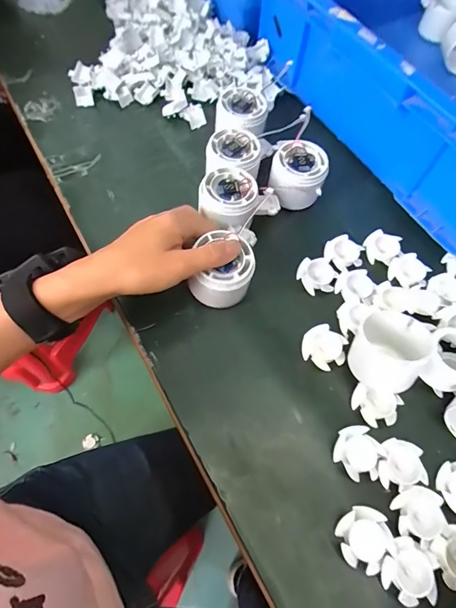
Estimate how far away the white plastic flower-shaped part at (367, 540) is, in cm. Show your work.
Endpoints: (377, 510), (349, 565)
True size ≈ 4.6 cm
Size in pixels = √((377 - 349)² + (565 - 510)²) = 62 px
Focal length ≈ 370 px
Distance from the camera = focal length × true size / size in pixels = 370 × 4.6 / 62 = 27.5 cm
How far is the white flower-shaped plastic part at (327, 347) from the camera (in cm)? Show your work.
Endpoints: (324, 323), (324, 371)
True size ≈ 4.5 cm
Size in pixels = 371 - 323 = 48 px
Distance from the camera = focal length × true size / size in pixels = 370 × 4.5 / 48 = 34.7 cm
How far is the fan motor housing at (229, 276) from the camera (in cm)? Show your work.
Endpoints: (221, 229), (221, 309)
True size ≈ 7.4 cm
Size in pixels = 309 - 229 = 80 px
Distance from the camera = focal length × true size / size in pixels = 370 × 7.4 / 80 = 34.2 cm
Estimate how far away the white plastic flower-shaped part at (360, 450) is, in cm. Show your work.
Endpoints: (357, 425), (357, 482)
True size ≈ 4.7 cm
Size in pixels = 482 - 425 = 57 px
Distance from the camera = focal length × true size / size in pixels = 370 × 4.7 / 57 = 30.5 cm
